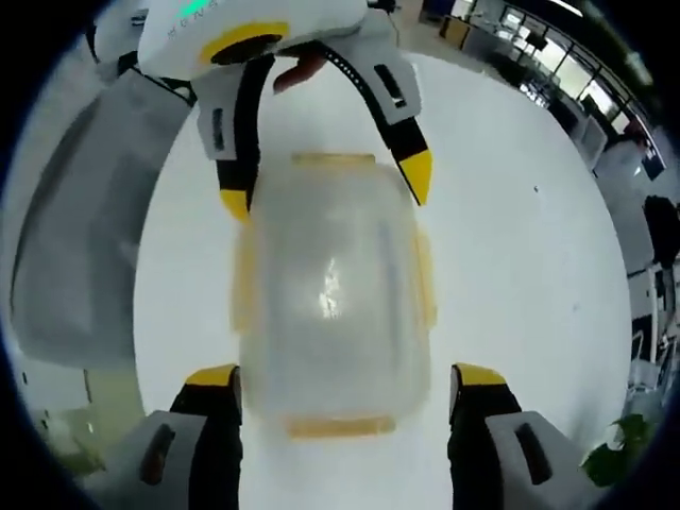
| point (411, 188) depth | 5 inches |
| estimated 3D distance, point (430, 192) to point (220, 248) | 9 inches |
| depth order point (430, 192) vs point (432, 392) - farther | Point (430, 192) |
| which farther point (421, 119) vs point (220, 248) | Point (421, 119) |
